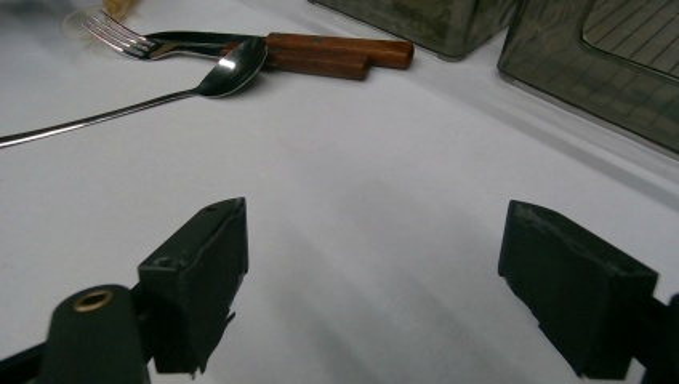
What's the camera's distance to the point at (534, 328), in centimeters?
11.3 cm

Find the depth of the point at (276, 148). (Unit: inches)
6.9 in

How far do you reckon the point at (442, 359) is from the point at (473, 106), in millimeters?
130 mm

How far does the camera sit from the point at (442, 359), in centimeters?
11.0 cm

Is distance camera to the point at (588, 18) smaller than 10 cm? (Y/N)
N

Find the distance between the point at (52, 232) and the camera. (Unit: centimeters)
15.4 cm

